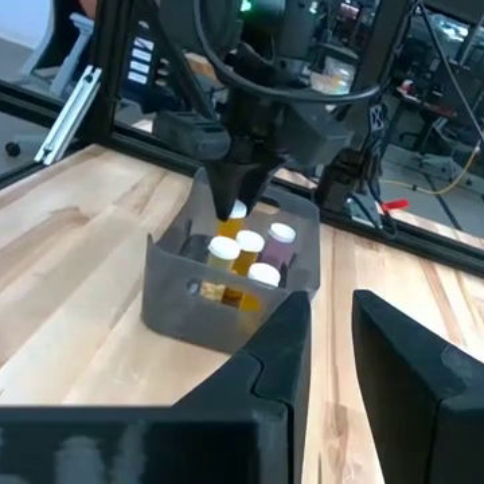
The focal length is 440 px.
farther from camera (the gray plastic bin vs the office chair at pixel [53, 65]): The office chair.
